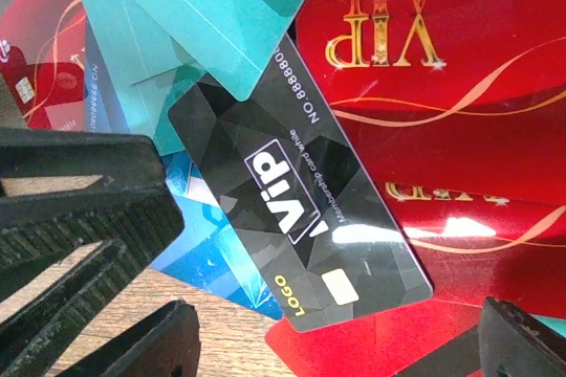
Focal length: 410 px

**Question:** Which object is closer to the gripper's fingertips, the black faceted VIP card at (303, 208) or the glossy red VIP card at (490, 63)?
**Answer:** black faceted VIP card

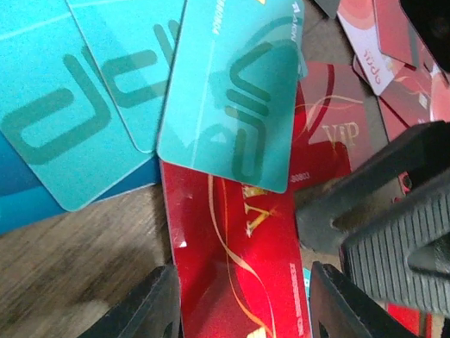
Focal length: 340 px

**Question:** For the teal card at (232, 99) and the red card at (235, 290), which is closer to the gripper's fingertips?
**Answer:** red card

